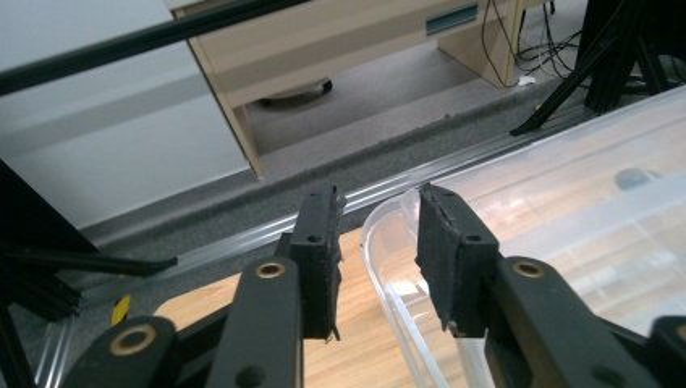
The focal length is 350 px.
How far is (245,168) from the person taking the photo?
138.5cm

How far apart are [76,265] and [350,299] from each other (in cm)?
109.0

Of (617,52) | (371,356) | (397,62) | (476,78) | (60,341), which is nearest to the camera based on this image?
(371,356)

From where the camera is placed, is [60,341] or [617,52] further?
[617,52]

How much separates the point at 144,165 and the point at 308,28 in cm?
74.6

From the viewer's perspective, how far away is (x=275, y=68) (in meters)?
1.210

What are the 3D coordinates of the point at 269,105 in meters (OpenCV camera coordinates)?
(-0.383, -0.456, 1.845)

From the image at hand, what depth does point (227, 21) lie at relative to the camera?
772 mm

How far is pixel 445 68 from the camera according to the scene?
1788 millimetres

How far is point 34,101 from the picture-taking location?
1.006 meters

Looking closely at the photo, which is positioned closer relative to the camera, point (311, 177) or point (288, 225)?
point (288, 225)

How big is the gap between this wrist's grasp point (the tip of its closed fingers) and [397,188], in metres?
1.173

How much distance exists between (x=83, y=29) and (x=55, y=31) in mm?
64

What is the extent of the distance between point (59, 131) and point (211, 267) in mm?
629

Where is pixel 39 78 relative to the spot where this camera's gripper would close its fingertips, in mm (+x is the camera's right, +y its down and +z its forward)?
(-631, -240, 600)

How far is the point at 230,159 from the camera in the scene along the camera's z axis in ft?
4.385

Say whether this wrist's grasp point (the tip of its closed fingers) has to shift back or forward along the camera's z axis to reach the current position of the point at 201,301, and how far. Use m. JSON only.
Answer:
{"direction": "forward", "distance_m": 0.263}

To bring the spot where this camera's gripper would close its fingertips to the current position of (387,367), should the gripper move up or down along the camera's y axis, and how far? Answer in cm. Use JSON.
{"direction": "down", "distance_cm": 14.2}

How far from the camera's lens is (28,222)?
1020 mm

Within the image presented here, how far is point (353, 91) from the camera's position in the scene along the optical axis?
179.1 cm

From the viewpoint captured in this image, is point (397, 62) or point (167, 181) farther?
point (397, 62)

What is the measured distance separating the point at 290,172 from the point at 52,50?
2.684 feet

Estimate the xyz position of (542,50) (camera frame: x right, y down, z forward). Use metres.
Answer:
(1.007, -0.711, 1.744)

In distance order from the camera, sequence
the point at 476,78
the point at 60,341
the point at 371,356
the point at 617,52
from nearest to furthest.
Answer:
1. the point at 371,356
2. the point at 60,341
3. the point at 617,52
4. the point at 476,78

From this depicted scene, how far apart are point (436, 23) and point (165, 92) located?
98.5cm

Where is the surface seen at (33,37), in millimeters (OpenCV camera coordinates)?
(-821, -411, 926)

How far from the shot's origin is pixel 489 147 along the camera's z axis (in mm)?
1331
